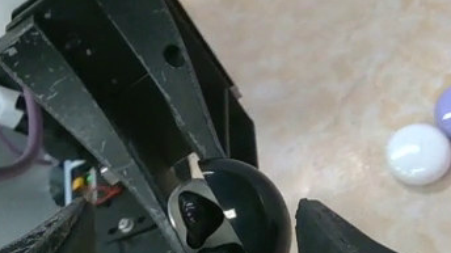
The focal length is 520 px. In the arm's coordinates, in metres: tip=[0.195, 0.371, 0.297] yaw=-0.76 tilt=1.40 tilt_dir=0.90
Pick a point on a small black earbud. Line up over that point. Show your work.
Small black earbud: pixel (228, 214)
Going straight down, the gripper lands at: (224, 227)
Error right in the picture ≈ 0.002 m
Error up in the picture ≈ 0.003 m
Picture right, in the arm's axes = (cos(yaw), sin(yaw)) = (cos(-0.76), sin(-0.76)) = (0.725, -0.689)
Picture up, in the arm's axes = (-sin(yaw), cos(yaw)) = (0.689, 0.725)
Move = error right × picture right + error up × picture up = 0.002 × (0.725, -0.689) + 0.003 × (0.689, 0.725) = (0.004, 0.001) m
Target = tip + move = (0.195, 0.371) + (0.004, 0.001) = (0.199, 0.372) m
Distance to move = √(0.004² + 0.001²) = 0.004 m
Lined up before moving (within 0.02 m)? 0.004 < 0.02, so yes
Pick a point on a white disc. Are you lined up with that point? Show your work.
White disc: pixel (417, 148)
Going straight down, the gripper lands at: (224, 227)
Error right in the picture ≈ 0.058 m
Error up in the picture ≈ 0.129 m
Picture right, in the arm's axes = (cos(yaw), sin(yaw)) = (cos(-0.76), sin(-0.76)) = (0.725, -0.689)
Picture up, in the arm's axes = (-sin(yaw), cos(yaw)) = (0.689, 0.725)
Move = error right × picture right + error up × picture up = 0.058 × (0.725, -0.689) + 0.129 × (0.689, 0.725) = (0.131, 0.054) m
Target = tip + move = (0.195, 0.371) + (0.131, 0.054) = (0.326, 0.425) m
Distance to move = √(0.131² + 0.054²) = 0.142 m
Lined up (within 0.02 m)? 0.142 ≥ 0.02, so no
